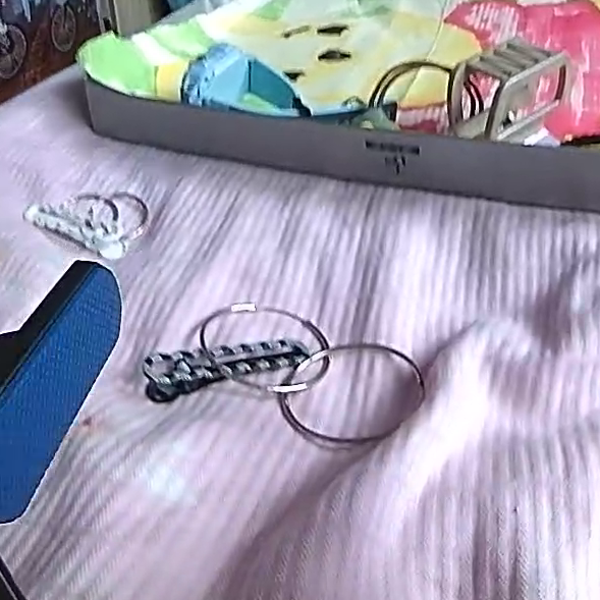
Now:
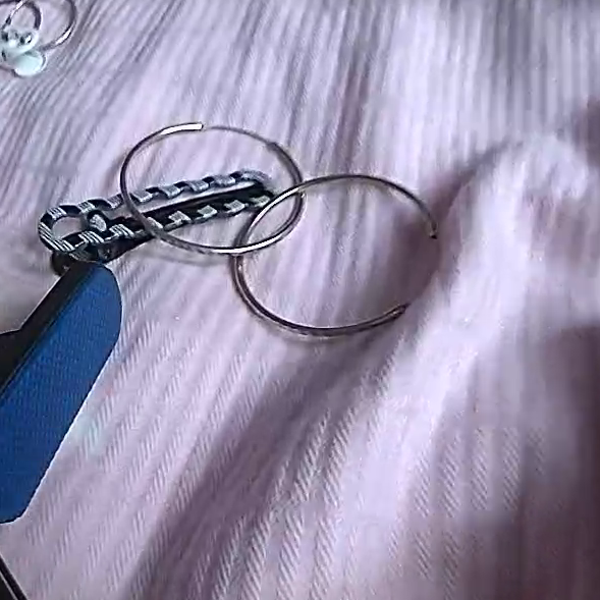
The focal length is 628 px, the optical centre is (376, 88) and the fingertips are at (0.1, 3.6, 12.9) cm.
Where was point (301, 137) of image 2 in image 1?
[327, 317]
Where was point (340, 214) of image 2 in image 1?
[355, 369]
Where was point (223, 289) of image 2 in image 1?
[275, 414]
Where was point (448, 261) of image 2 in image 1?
[431, 397]
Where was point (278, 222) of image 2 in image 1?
[312, 373]
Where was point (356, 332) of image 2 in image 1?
[367, 441]
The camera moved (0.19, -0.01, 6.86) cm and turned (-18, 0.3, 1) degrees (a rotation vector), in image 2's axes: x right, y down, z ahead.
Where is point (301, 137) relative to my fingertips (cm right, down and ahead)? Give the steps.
In image 1: (327, 317)
Lens distortion: small
With the camera's turn undone = (327, 317) rotated by (18, -0.3, -1) degrees = (329, 111)
Disparity in x = 329 − 301 = 28 px
Pixels from centre = 329 − 376 = -47 px
Depth = (focal length × move right − pixels from centre × move ahead) ÷ disparity = (628 × 0.19 − (-47) × 6.86) ÷ 28 = (119.32 − (-322.42)) ÷ 28 = 441.74 ÷ 28 = 15.8 cm
Right of the camera = (x − centre x) × depth ÷ focal length = (301 − 376) × 15.8 ÷ 628 = -1.9 cm
Down from the camera = (y − centre y) × depth ÷ focal length = (137 − 88) × 15.8 ÷ 628 = 1.2 cm
From the fingertips = (right, down, depth) − fingertips = (-1.9, 1.2, 15.8) − (0.1, 3.6, 12.9) = (-2.0, -2.4, 2.9) cm
Between the fingers? no
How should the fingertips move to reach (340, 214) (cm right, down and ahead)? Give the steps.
In image 1: (355, 369)
Lens distortion: too large to triangulate
Depth by eye ≈ 14.1 cm
Right of the camera = (x − centre x) × depth ÷ focal length = (340 − 376) × 14.1 ÷ 628 = -0.8 cm
Down from the camera = (y − centre y) × depth ÷ focal length = (214 − 88) × 14.1 ÷ 628 = 2.8 cm
From the fingertips = (right, down, depth) − fingertips = (-0.8, 2.8, 14.1) − (0.1, 3.6, 12.9) = (-0.9, -0.8, 1.2) cm
Between the fingers? maybe
